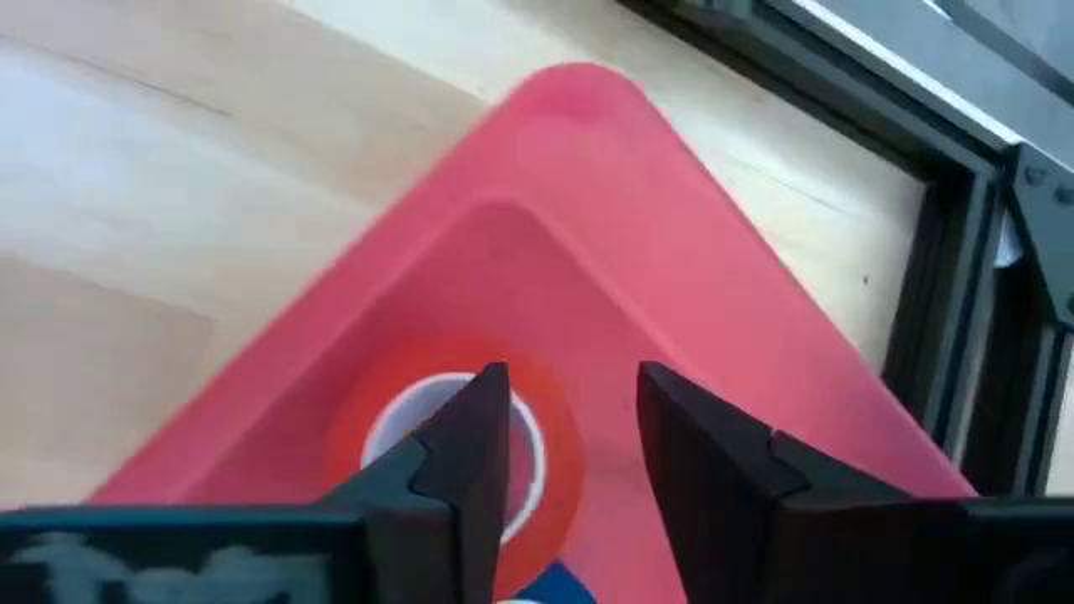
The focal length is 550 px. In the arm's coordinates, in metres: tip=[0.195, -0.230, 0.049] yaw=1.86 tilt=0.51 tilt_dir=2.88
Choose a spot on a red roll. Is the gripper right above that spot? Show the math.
Red roll: pixel (559, 448)
Where the gripper would land: (547, 381)
Offset right in the image ≈ 0.001 m
Offset up in the image ≈ -0.016 m
Image right, in the arm's axes = (cos(yaw), sin(yaw)) = (cos(1.86), sin(1.86)) = (-0.285, 0.958)
Image up, in the arm's axes = (-sin(yaw), cos(yaw)) = (-0.958, -0.285)
Move = offset right × image right + offset up × image up = 0.001 × (-0.285, 0.958) + (-0.016) × (-0.958, -0.285) = (0.015, 0.006) m
Goal = tip + move = (0.195, -0.230) + (0.015, 0.006) = (0.210, -0.224) m
Length of the move = √(0.015² + 0.006²) = 0.016 m
Lined up (within 0.02 m)? 0.016 < 0.02, so yes
